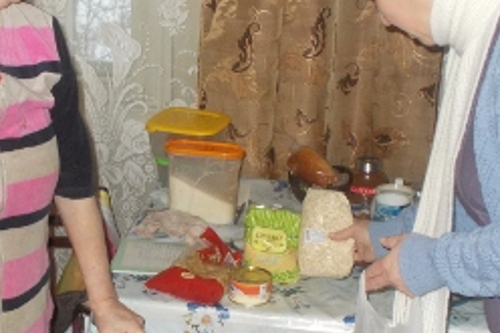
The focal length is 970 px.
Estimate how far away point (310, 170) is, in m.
2.427
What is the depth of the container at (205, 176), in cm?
245.0
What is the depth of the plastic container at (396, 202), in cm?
235.3
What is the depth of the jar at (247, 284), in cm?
199.3
